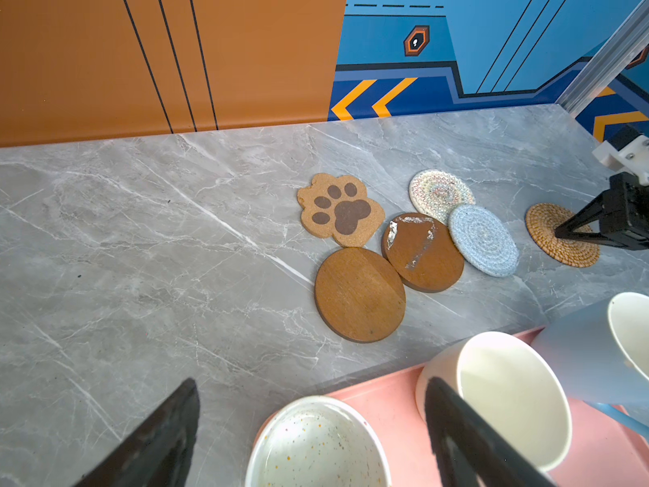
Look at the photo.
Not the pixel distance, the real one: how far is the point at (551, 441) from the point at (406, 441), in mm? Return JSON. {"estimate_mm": 114}
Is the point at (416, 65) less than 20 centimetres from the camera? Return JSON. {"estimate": false}
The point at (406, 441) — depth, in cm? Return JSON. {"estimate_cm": 26.7}
